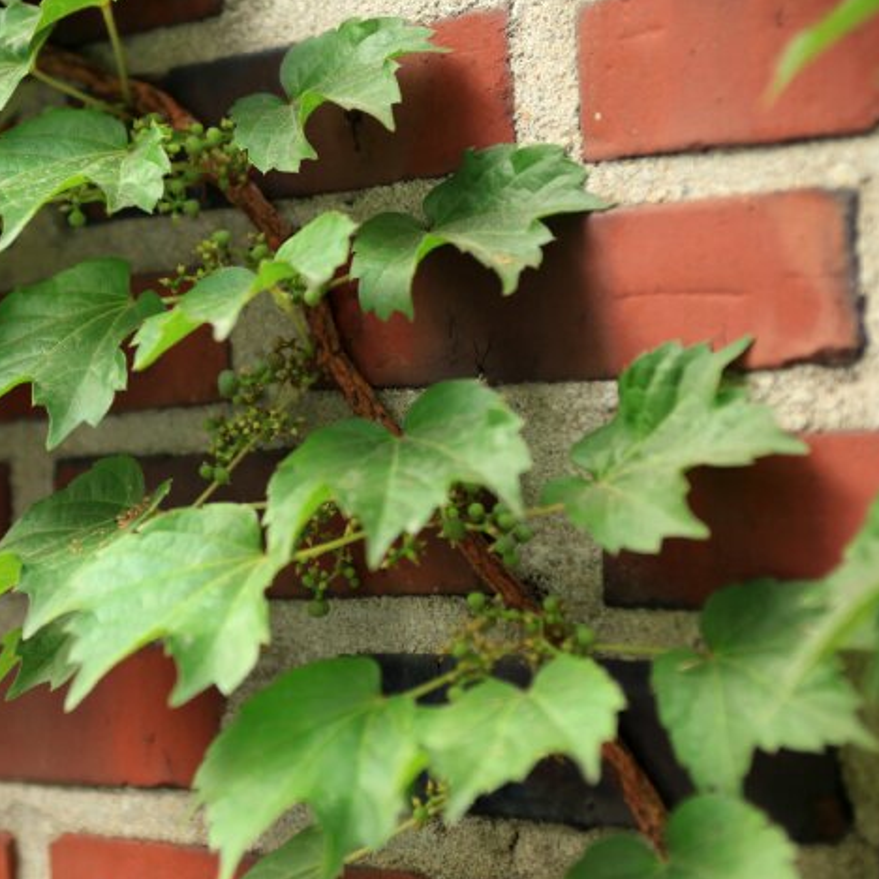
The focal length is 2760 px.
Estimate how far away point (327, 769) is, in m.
0.94
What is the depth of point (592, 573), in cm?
101.9
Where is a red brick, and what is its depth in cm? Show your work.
Location: (632, 293)
Edges: (350, 342), (849, 260)
Size in the image = √((849 − 350)² + (342 − 260)²) = 506 px
Physical size ≈ 18.5 cm
Depth = focal length × physical size ÷ size in the image = 2760 × 18.5 ÷ 506 = 100.9 cm
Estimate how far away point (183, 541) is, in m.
0.99
